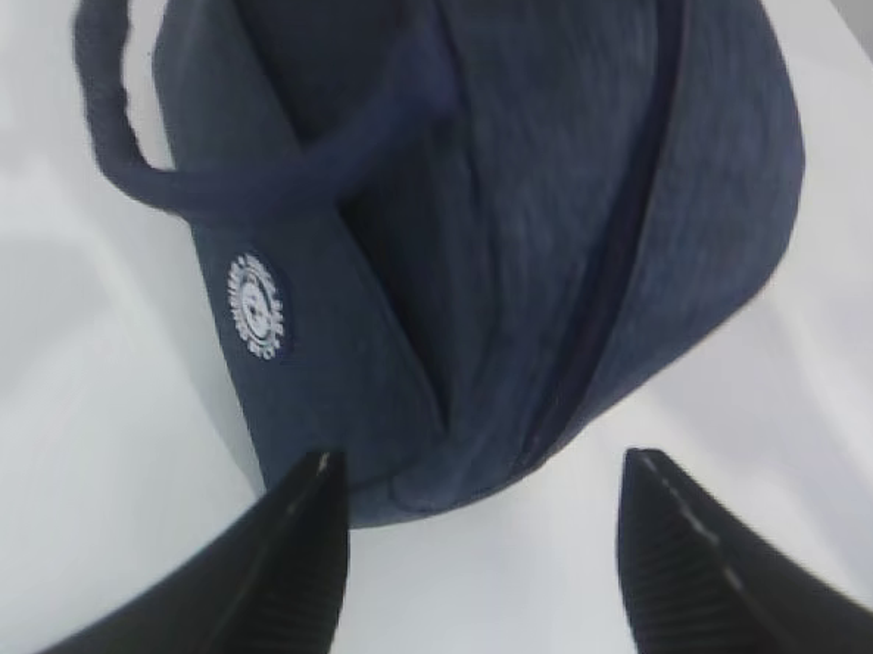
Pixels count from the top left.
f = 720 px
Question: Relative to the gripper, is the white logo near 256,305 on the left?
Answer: Yes

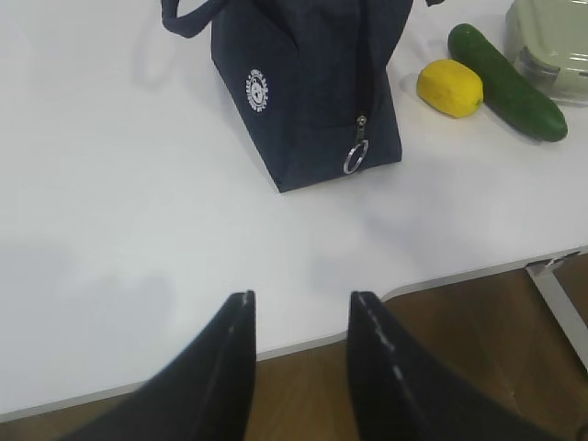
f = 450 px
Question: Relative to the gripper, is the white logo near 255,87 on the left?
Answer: Yes

